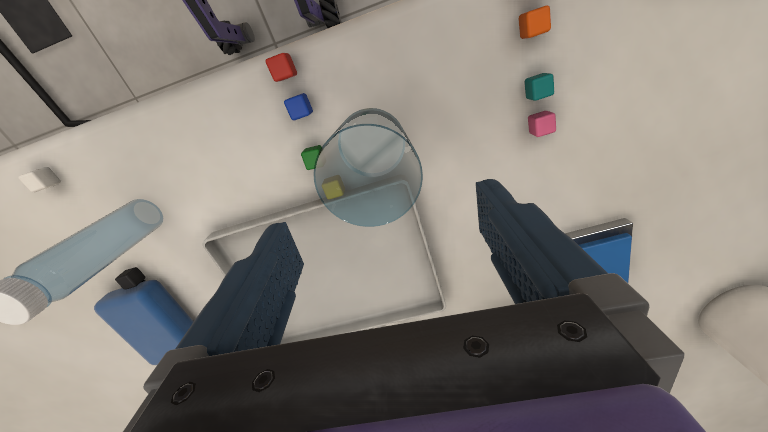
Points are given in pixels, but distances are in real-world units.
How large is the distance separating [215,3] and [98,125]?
960 mm

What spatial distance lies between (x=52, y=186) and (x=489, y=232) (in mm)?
523

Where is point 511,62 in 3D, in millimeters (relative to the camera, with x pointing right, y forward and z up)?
(135, 315, 162)

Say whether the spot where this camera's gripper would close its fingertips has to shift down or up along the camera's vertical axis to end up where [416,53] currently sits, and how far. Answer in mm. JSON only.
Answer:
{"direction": "up", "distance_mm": 174}

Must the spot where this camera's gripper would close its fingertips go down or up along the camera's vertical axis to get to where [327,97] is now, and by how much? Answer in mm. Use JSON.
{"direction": "up", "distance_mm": 136}

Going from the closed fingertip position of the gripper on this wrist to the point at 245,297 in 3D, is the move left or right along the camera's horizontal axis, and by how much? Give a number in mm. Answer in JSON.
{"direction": "left", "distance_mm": 48}

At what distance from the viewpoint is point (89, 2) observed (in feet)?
3.346

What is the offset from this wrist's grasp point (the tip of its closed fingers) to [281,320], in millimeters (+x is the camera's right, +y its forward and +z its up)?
(-42, -31, -38)

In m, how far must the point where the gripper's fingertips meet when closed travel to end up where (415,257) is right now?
0.281

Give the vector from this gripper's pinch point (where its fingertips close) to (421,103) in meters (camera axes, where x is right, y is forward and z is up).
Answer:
(0.042, 0.180, 0.130)

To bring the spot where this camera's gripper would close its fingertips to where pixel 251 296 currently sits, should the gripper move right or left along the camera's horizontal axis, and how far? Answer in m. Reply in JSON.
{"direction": "left", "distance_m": 0.046}

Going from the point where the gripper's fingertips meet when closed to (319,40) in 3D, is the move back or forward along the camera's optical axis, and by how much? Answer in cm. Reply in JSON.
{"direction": "forward", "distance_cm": 15.2}

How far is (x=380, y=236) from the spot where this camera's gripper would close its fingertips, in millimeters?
257

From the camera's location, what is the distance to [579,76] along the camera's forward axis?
32.2 centimetres

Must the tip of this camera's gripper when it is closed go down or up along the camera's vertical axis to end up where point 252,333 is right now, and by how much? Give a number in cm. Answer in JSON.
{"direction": "down", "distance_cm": 3.6}

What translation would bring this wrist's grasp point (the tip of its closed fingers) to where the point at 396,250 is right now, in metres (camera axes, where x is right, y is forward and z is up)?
(0.018, 0.266, -0.044)

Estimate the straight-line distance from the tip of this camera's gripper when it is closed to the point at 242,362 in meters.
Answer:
0.097

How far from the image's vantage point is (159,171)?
367mm

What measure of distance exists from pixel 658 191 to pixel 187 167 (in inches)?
23.47

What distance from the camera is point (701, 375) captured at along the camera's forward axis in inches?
22.23
